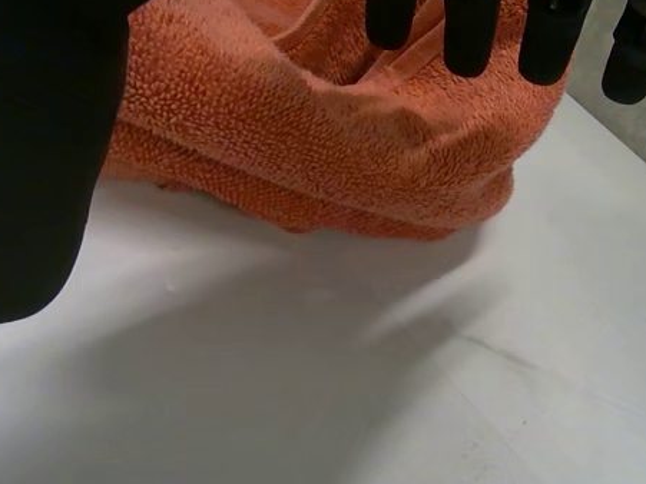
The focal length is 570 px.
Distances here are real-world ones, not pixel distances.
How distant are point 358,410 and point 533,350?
0.361ft

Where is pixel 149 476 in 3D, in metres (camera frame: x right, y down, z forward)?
(-0.042, 0.057, 0.138)

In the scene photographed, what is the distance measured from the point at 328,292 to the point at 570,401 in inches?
4.69

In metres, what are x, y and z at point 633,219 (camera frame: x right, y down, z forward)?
(0.258, -0.019, 0.451)

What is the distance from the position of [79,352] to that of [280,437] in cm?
5.9

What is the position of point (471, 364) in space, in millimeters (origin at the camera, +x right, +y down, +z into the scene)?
(61, 50, 223)

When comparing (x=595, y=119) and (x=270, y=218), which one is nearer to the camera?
(x=270, y=218)

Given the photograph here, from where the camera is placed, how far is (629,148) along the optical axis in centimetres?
63.8

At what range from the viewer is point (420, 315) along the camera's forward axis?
230 mm

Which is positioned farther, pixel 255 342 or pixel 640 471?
pixel 640 471

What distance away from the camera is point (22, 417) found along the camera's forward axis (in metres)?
0.135

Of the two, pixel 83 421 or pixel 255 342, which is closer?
pixel 83 421

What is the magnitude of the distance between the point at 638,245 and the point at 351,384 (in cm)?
32.7

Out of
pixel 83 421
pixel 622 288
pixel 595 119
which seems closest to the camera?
pixel 83 421

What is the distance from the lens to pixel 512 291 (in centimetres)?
27.8

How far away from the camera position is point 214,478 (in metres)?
0.144

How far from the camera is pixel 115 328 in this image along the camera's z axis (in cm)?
16.2

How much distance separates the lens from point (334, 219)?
0.230m

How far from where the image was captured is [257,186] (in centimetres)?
20.7

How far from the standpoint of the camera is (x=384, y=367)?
0.199 meters

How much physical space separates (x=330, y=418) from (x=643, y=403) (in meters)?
0.181

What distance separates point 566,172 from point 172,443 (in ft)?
1.328

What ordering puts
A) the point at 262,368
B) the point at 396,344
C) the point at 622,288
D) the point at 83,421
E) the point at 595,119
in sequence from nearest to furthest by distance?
the point at 83,421 < the point at 262,368 < the point at 396,344 < the point at 622,288 < the point at 595,119
